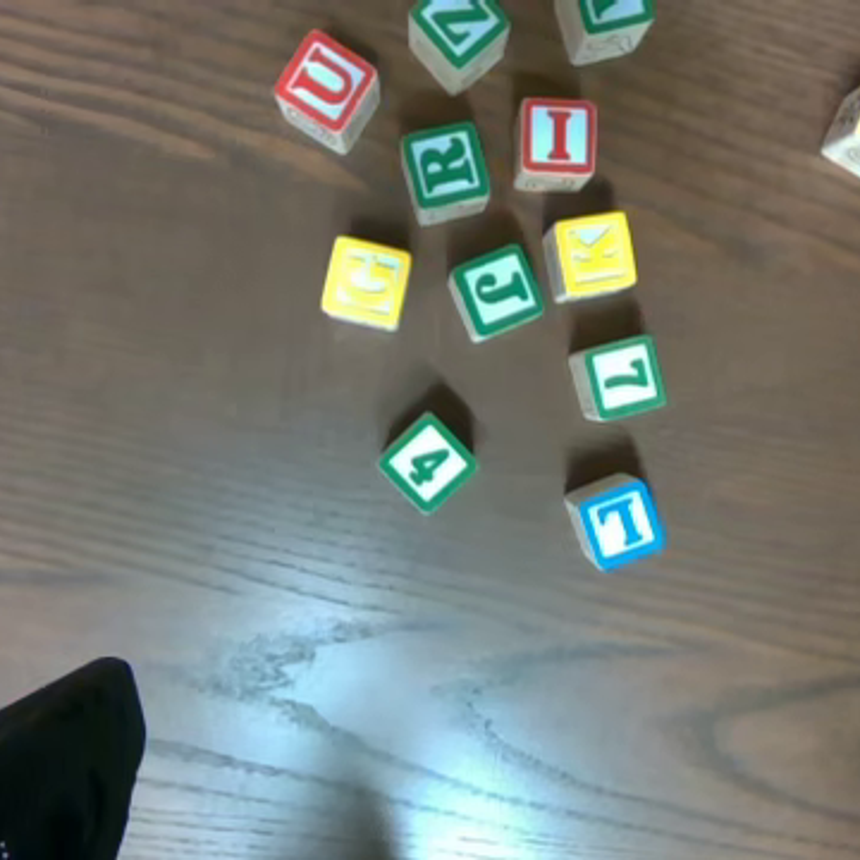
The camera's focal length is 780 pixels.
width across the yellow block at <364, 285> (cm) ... 3.0
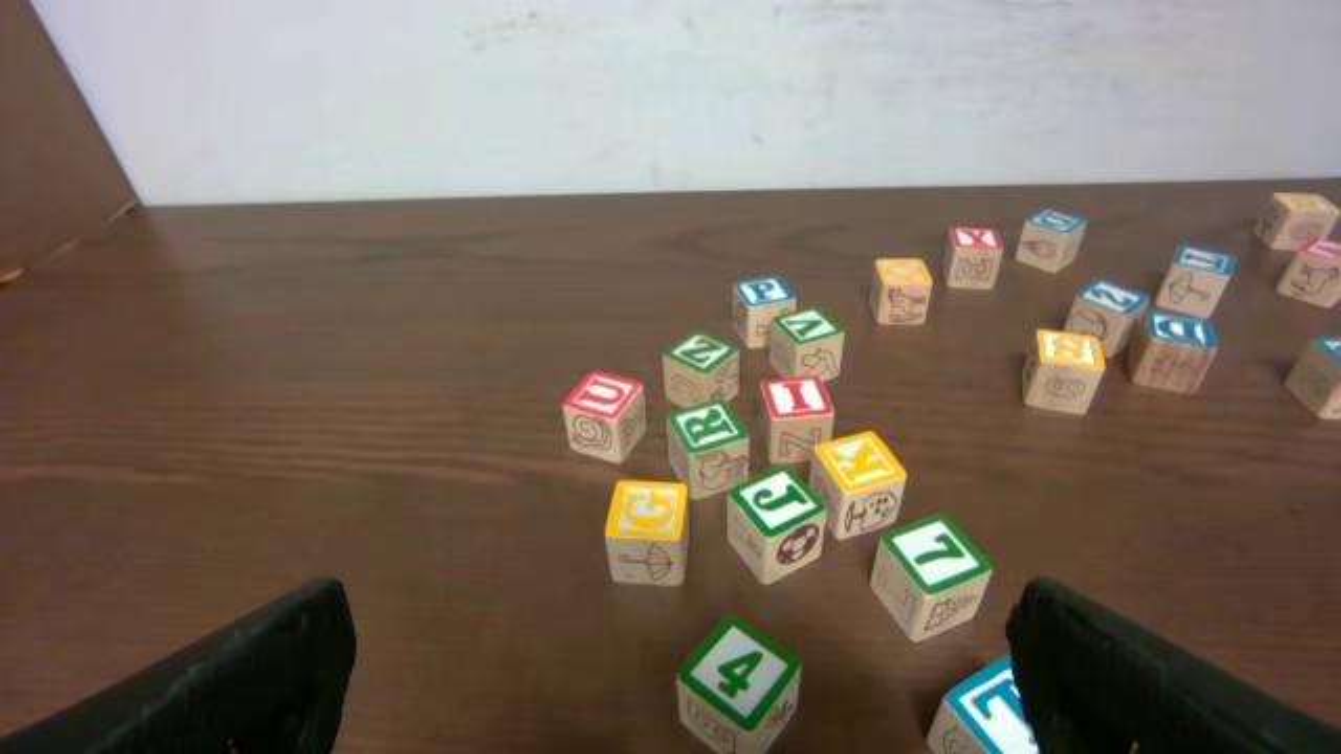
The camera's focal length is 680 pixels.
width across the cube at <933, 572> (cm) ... 3.9
